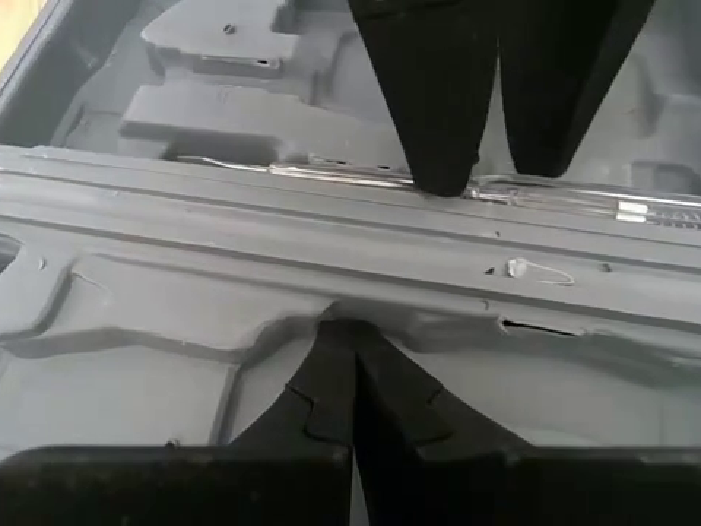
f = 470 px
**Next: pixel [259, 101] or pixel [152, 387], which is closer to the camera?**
The nearer one is pixel [152, 387].

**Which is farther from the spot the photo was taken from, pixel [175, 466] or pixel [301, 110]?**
pixel [301, 110]

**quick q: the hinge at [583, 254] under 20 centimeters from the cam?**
Yes.

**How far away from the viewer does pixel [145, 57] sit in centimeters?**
Estimated at 13.3 centimeters.

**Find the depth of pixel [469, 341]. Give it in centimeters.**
Roughly 9.9 centimeters from the viewpoint.

